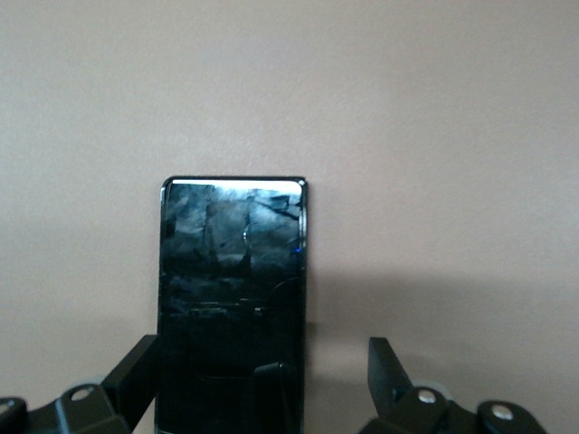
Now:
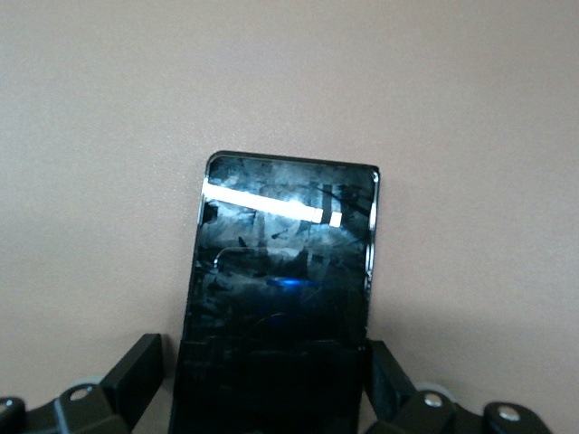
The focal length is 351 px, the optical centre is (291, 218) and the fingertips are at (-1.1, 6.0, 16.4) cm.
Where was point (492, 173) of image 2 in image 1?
[407, 171]
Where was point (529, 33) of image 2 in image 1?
[437, 38]
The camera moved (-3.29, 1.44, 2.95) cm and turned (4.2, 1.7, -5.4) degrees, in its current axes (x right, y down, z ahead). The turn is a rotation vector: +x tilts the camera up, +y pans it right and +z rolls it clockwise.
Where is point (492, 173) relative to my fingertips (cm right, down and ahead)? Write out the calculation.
In image 1: (407, 171)
Lens distortion: small
Corrected for the turn = (407, 171) rotated by (-4.2, -1.7, 5.4) degrees = (398, 208)
Disparity in x = 398 − 492 = -94 px
Pixels from centre = 398 − 291 = 107 px
Depth = (focal length × move right − pixels from centre × move ahead) ÷ disparity = (351 × (-3.29) − 107 × 2.95) ÷ (-94) = (-1154.79 − 315.65) ÷ (-94) = -1470.44 ÷ (-94) = 15.6 cm
Right of the camera = (x − centre x) × depth ÷ focal length = (492 − 291) × 15.6 ÷ 351 = 8.9 cm
Down from the camera = (y − centre y) × depth ÷ focal length = (173 − 218) × 15.6 ÷ 351 = -2.0 cm
From the fingertips = (right, down, depth) − fingertips = (8.9, -2.0, 15.6) − (-1.1, 6.0, 16.4) = (10.0, -8.0, -0.8) cm
Between the fingers? no
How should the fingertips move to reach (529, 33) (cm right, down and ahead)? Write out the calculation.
In image 1: (437, 38)
Lens distortion: small
Corrected for the turn = (437, 38) rotated by (-4.2, -1.7, 5.4) degrees = (435, 84)
Disparity in x = 435 − 529 = -94 px
Pixels from centre = 435 − 291 = 144 px
Depth = (focal length × move right − pixels from centre × move ahead) ÷ disparity = (351 × (-3.29) − 144 × 2.95) ÷ (-94) = (-1154.79 − 424.8) ÷ (-94) = -1579.59 ÷ (-94) = 16.8 cm
Right of the camera = (x − centre x) × depth ÷ focal length = (529 − 291) × 16.8 ÷ 351 = 11.4 cm
Down from the camera = (y − centre y) × depth ÷ focal length = (33 − 218) × 16.8 ÷ 351 = -8.9 cm
From the fingertips = (right, down, depth) − fingertips = (11.4, -8.9, 16.8) − (-1.1, 6.0, 16.4) = (12.5, -14.9, 0.4) cm
Between the fingers? no
